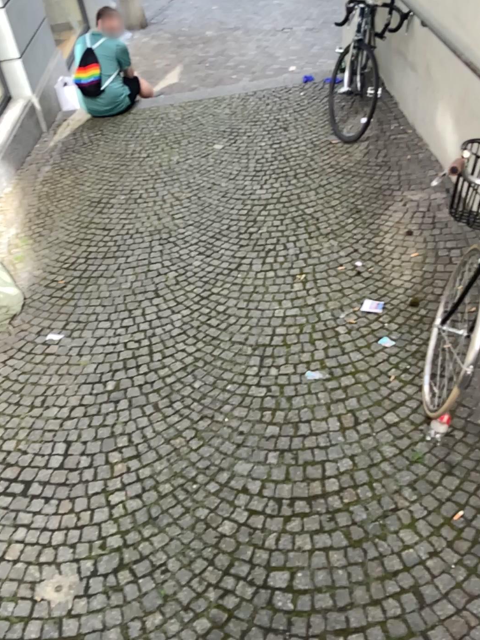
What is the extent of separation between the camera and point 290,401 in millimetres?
3066

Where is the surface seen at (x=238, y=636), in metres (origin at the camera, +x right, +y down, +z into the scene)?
(0.00, 0.96, 2.27)

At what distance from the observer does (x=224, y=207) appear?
4.61m

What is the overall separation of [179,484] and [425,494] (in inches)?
35.3

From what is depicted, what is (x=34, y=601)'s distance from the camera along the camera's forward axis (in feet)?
8.09

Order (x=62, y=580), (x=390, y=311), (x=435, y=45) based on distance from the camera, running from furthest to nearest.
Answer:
(x=435, y=45) > (x=390, y=311) > (x=62, y=580)

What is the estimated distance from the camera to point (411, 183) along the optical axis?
4.46m

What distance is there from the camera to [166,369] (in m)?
3.35

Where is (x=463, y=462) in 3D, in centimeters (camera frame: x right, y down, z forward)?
(79, 51, 263)

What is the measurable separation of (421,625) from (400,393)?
3.30ft

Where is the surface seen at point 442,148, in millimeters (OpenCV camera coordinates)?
(1211, -1023, 4314)

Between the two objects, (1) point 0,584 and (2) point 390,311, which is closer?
(1) point 0,584

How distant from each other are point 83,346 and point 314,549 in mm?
1632

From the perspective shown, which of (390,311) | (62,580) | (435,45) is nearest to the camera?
(62,580)

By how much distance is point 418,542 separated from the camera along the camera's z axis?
2.42m

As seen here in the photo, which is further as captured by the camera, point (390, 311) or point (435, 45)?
point (435, 45)

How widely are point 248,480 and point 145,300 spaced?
1.40 metres

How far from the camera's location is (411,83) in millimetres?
4775

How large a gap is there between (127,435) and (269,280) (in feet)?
4.06

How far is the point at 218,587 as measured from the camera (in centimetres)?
242

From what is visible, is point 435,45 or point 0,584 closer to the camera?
point 0,584

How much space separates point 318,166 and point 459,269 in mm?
1601

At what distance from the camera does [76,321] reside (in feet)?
12.4
